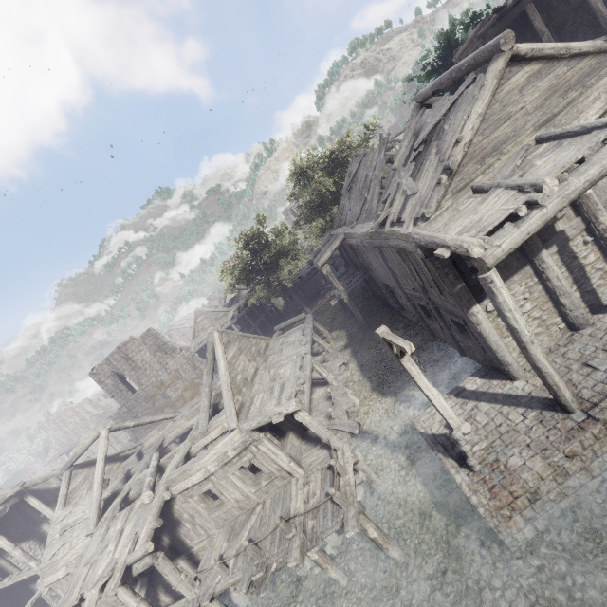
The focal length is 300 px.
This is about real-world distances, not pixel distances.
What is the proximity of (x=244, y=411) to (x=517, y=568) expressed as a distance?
370 inches

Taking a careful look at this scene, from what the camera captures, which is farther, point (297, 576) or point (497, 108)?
point (297, 576)

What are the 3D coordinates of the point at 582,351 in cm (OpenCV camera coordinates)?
(842, 144, 915)

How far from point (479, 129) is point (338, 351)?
47.1 feet

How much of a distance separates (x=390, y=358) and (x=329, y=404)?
467 centimetres

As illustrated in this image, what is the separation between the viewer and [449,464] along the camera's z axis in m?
8.95

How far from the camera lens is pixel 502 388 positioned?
32.8ft

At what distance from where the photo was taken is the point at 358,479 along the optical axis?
10000 mm

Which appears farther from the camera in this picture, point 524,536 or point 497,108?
point 497,108

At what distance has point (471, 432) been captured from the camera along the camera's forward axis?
8.27 metres

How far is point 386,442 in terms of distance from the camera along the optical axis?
13195 millimetres

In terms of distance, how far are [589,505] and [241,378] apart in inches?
474

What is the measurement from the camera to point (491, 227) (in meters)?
7.29

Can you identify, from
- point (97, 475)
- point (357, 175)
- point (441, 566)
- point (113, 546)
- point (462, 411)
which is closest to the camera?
point (441, 566)

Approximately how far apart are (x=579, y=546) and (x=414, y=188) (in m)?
10.2

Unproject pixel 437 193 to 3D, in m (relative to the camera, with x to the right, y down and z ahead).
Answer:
(4.00, -3.29, 9.05)

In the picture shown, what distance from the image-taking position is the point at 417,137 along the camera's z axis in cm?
1141

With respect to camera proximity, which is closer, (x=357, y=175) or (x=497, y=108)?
(x=497, y=108)

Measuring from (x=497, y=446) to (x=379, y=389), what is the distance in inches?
295

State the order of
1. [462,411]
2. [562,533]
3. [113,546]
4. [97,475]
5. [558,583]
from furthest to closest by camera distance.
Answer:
[97,475] → [113,546] → [462,411] → [562,533] → [558,583]

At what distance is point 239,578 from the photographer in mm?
10242

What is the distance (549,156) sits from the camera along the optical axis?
7.96 m

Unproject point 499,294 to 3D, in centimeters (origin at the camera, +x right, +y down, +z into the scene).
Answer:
(476, -22, 737)
